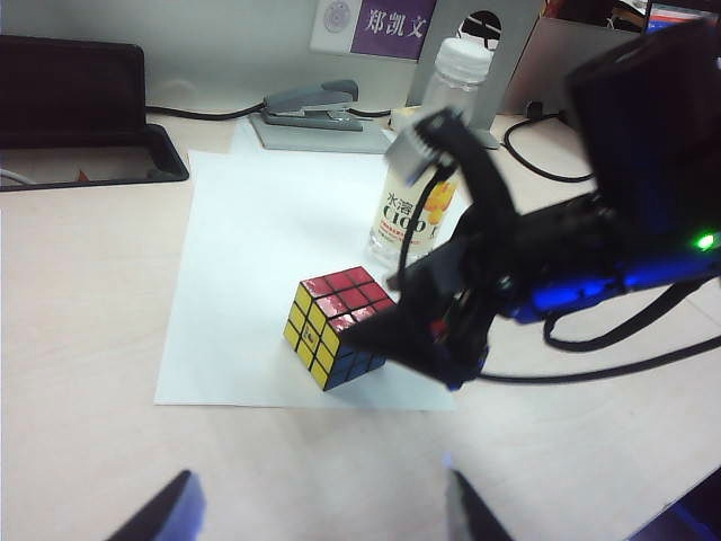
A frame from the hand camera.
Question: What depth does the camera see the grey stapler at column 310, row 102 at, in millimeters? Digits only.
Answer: 653

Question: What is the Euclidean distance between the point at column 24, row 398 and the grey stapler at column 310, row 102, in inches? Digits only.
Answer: 18.6

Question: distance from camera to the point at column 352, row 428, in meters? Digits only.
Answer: 0.349

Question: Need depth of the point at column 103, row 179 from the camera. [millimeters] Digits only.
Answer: 503

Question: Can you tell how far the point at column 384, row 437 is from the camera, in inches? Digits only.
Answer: 13.8

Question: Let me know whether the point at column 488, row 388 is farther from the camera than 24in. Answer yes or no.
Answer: No.

